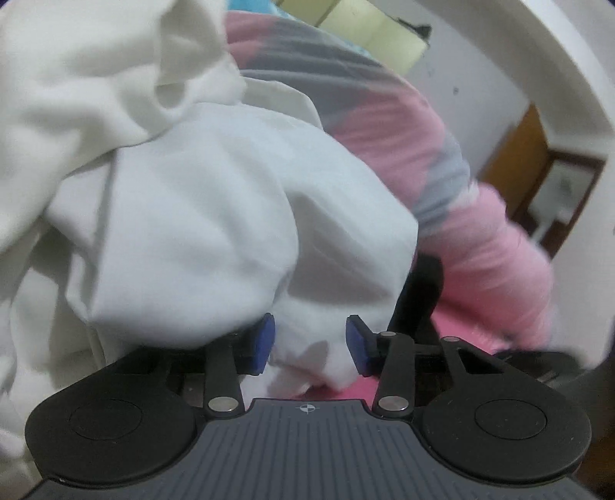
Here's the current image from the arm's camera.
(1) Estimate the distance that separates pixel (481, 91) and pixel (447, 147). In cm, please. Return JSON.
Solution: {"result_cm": 242.2}
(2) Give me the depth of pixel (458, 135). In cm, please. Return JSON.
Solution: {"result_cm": 211.3}
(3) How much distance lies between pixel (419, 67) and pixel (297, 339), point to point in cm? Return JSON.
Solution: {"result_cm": 258.1}
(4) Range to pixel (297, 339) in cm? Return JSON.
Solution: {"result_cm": 15.7}
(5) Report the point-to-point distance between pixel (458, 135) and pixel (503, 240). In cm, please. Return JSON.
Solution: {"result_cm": 215.3}
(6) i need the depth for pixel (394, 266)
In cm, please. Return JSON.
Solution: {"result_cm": 18.0}
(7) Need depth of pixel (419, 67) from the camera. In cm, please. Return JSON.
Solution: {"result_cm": 195.2}
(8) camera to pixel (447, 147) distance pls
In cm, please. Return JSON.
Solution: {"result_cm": 36.9}
